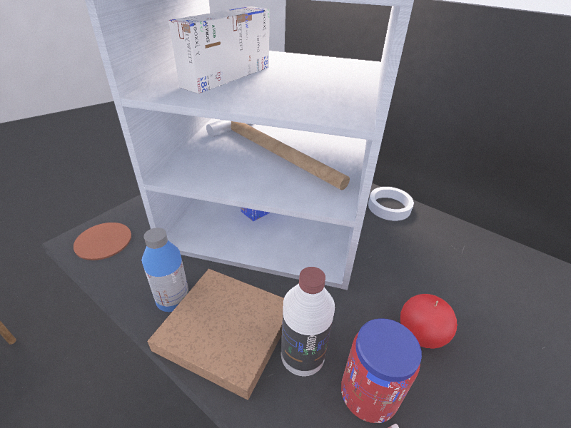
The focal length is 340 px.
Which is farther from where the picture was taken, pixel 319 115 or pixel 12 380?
pixel 12 380

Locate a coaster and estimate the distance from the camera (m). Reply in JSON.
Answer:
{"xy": [102, 241], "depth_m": 0.662}

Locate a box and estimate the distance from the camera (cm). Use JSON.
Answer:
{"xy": [220, 46], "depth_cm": 49.1}

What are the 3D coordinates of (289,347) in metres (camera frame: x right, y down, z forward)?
(0.005, 0.174, 0.445)

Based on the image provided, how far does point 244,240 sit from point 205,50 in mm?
341

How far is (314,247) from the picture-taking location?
65.9cm

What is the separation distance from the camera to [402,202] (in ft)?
2.605

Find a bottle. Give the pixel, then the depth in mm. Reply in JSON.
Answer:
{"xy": [164, 269], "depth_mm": 490}

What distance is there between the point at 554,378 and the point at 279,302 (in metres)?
0.405

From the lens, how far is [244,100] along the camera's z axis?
47.9 cm

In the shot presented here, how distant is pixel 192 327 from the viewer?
1.633ft

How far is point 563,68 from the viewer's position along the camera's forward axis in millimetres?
637

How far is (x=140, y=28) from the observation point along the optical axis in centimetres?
48.3

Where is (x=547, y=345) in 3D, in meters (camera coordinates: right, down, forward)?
(0.401, 0.202, 0.524)

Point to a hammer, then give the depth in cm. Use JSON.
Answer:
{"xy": [281, 151], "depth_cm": 62.1}

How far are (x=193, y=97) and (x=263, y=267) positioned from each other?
30.6 centimetres

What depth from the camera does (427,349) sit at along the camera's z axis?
51.3 cm

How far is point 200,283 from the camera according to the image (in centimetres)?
56.0

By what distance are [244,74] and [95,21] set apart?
0.713ft

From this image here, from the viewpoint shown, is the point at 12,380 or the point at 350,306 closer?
the point at 350,306

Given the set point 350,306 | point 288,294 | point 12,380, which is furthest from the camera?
point 12,380
